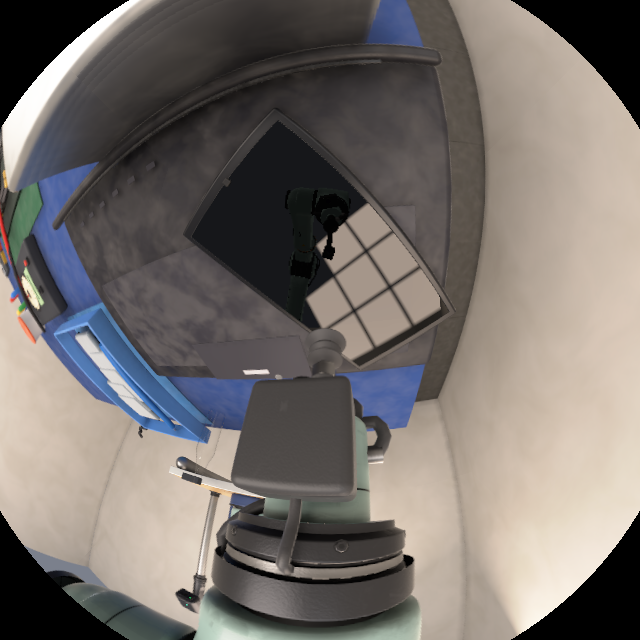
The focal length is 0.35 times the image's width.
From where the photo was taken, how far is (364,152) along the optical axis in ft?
0.559

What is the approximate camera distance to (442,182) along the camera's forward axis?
0.586 feet

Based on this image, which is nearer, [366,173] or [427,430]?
[366,173]

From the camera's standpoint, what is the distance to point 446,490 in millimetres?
1173

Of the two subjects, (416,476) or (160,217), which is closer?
(160,217)

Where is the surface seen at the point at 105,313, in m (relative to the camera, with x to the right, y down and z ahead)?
(-0.499, -0.015, 0.353)

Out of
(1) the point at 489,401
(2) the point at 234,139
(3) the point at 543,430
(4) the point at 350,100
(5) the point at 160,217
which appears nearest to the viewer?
(4) the point at 350,100

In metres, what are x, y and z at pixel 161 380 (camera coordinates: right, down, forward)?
(-0.438, 0.167, 0.497)

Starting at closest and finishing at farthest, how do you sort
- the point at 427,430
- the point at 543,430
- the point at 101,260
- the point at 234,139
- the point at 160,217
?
1. the point at 234,139
2. the point at 160,217
3. the point at 101,260
4. the point at 543,430
5. the point at 427,430

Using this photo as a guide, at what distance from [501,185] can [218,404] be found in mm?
1334

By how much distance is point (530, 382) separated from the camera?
0.609 m

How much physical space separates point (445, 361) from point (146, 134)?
6.068 feet

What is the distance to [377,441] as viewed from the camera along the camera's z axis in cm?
8.1

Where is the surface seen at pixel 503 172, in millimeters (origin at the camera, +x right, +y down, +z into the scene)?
(765, -615, 565)

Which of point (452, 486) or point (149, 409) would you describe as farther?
point (452, 486)

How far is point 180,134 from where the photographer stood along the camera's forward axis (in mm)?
150

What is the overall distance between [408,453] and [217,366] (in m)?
1.767

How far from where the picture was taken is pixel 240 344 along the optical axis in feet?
1.110

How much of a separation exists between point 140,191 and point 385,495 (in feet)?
6.519

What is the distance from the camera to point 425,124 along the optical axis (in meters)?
0.142

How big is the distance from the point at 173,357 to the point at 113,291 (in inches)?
7.10

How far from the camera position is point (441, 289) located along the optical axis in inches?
9.94

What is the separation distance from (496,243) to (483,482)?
4.399 feet
